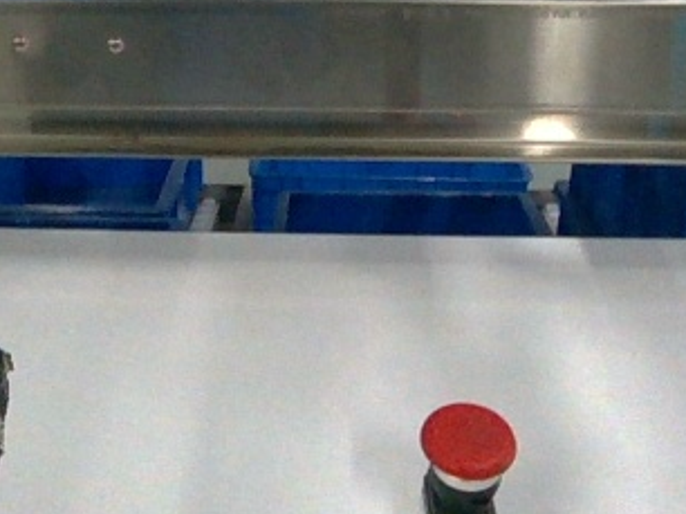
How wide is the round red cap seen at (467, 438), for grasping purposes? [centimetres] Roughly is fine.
4
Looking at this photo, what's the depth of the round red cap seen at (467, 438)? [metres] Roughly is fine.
0.37
